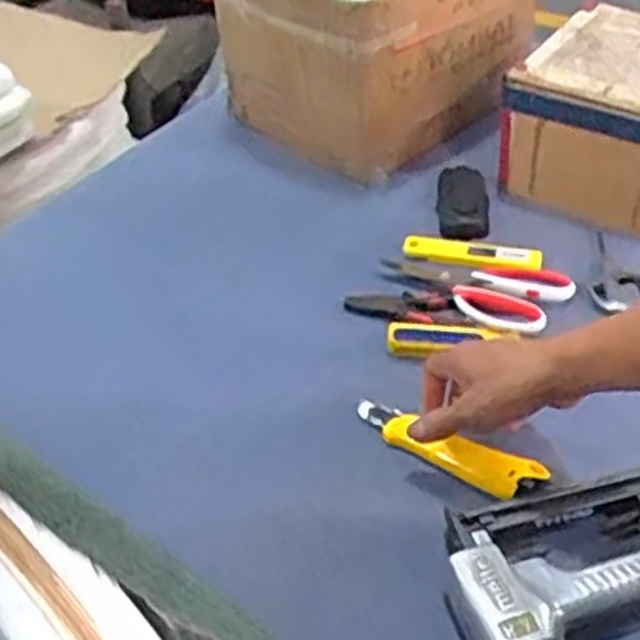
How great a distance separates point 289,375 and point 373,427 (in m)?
0.095

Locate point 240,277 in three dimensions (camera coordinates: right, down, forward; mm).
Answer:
(-75, -40, 864)

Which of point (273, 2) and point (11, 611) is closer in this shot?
point (11, 611)

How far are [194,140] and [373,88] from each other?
0.789 ft

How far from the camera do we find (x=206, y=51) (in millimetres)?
1996

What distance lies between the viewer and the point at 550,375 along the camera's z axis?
563 millimetres

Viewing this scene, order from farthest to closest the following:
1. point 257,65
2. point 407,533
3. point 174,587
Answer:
1. point 257,65
2. point 407,533
3. point 174,587

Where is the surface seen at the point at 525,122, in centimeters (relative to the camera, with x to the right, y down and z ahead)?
(20.3, -19.4, 87.4)

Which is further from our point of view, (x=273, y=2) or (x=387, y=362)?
(x=273, y=2)

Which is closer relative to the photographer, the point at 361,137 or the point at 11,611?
the point at 11,611

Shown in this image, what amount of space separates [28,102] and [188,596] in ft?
4.520

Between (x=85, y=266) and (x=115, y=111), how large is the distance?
89.4 centimetres

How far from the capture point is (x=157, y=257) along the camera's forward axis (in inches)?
34.91

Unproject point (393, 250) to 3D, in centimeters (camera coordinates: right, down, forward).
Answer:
(7.3, -6.8, 87.9)

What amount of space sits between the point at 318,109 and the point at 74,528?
2.096ft

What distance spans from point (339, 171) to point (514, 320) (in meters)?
0.312

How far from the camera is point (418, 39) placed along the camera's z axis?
906 millimetres

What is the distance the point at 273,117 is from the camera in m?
0.993

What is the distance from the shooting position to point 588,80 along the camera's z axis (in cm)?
86.2

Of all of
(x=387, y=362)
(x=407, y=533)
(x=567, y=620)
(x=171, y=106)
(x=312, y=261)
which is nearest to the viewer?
(x=567, y=620)

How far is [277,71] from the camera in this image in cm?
96.2

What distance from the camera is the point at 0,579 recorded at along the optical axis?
0.383m

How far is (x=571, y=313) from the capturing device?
79.5cm
